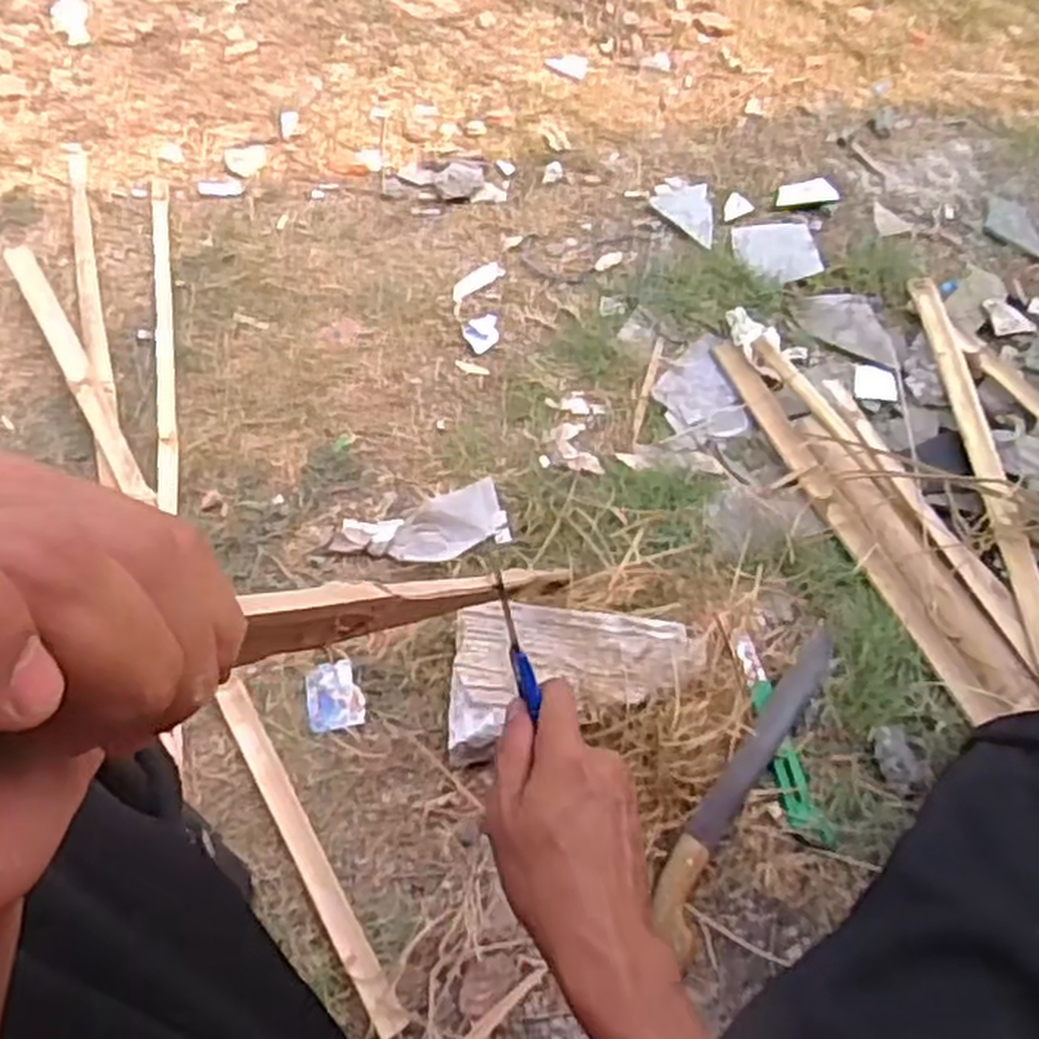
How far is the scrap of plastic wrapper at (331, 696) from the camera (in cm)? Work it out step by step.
Edge pixels: (339, 658), (339, 732)
Real size across the view ≈ 6.7 cm
Size in pixels = 732 - 658 = 74 px
Focal length ≈ 890 px
Depth = focal length × real size / size in pixels = 890 × 6.7 / 74 = 80.6 cm
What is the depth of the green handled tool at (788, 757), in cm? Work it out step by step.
Edge pixels: (736, 642), (821, 848)
Real size across the view ≈ 19.9 cm
Size in pixels = √((821 - 736)² + (848 - 642)²) = 223 px
Depth = focal length × real size / size in pixels = 890 × 19.9 / 223 = 79.4 cm
